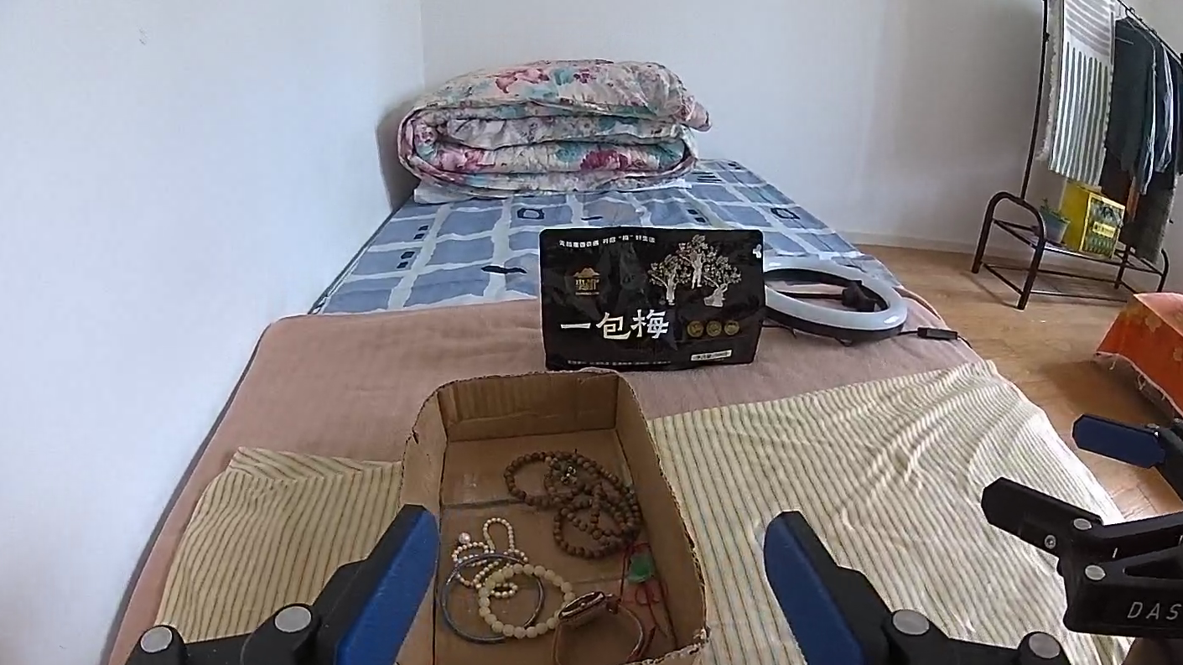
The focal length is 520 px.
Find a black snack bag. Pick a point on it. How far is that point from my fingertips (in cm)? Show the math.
Where the fingertips would meet: at (594, 515), depth ≈ 13.1 cm
Black snack bag: at (648, 309), depth ≈ 53.1 cm
Forward = object depth - fingertip depth = 53.1 - 13.1 = 40.0 cm
Right of the fingertips ≈ 5.5 cm
Down from the fingertips ≈ -10.9 cm
Total distance = sqrt(forward^2 + right^2 + down^2) = sqrt(40.0^2 + 5.5^2 + (-10.9)^2) = 41.8 cm
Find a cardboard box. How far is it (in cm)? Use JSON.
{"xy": [425, 454], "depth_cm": 39.2}
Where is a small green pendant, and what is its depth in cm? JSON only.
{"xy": [641, 569], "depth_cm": 33.8}
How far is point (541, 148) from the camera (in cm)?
113.6
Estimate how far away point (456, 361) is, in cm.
57.3
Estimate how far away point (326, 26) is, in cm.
68.0
